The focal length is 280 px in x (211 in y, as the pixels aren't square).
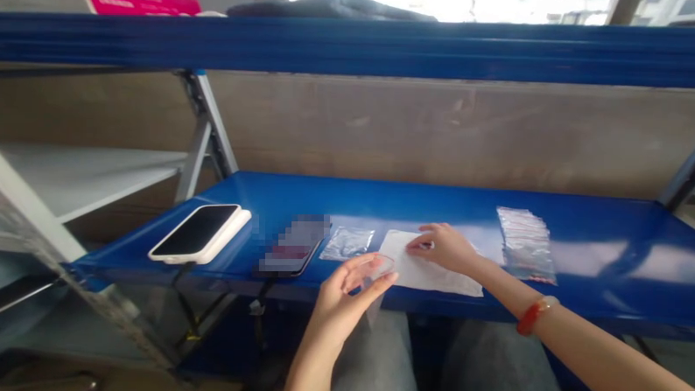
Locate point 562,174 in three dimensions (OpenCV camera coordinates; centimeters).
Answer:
(84.7, -10.2, 95.7)

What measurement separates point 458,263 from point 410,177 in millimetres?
884

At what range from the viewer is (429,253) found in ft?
1.359

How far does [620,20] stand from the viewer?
1.544ft

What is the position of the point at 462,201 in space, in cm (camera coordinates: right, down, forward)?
(28.1, 2.1, 64.8)

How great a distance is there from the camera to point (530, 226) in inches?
18.94

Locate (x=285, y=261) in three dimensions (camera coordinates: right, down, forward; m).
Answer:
(-0.091, 0.136, 0.502)

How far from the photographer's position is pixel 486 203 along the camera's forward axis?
62.9 cm

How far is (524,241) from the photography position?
45.5cm

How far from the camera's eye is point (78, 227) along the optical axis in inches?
63.71

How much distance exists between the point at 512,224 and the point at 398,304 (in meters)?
0.275

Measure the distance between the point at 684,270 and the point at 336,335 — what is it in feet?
2.783

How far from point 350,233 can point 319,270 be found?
4.16 inches

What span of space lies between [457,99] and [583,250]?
70.7cm

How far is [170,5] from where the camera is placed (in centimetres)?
28.9

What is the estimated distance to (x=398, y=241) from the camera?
20.17 inches

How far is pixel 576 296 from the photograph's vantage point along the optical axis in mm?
664
